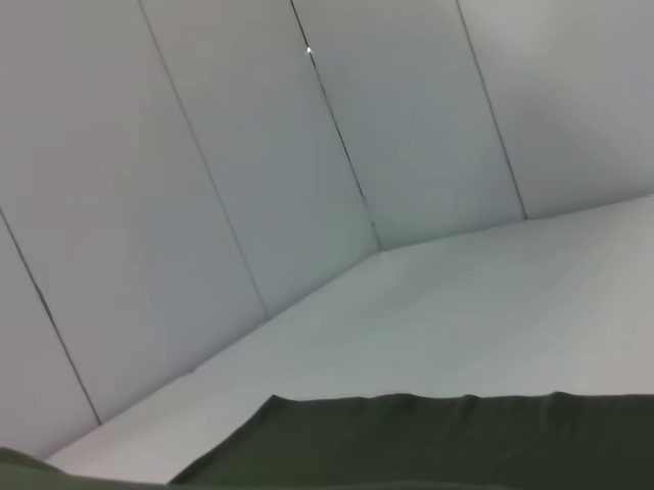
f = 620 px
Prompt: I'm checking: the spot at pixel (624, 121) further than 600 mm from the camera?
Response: yes

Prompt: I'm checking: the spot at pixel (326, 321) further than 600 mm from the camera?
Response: yes

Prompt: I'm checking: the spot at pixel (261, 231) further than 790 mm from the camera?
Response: yes

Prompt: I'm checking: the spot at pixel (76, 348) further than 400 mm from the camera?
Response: yes

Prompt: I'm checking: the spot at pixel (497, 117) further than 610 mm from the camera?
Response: yes

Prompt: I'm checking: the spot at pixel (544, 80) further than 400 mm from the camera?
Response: yes

